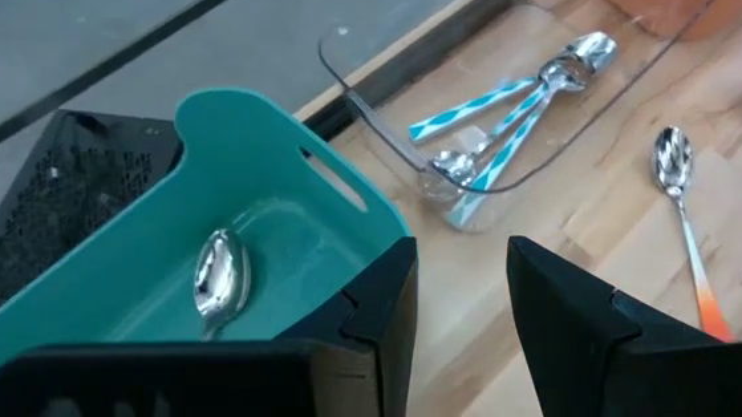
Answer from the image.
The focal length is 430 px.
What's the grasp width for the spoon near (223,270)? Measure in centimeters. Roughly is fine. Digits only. 4
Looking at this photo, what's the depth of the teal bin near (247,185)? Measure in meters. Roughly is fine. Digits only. 0.32
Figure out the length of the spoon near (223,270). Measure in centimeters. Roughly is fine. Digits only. 7
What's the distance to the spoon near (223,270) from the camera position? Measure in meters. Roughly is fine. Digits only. 0.30
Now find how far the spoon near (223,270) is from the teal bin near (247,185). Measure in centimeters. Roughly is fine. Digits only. 6
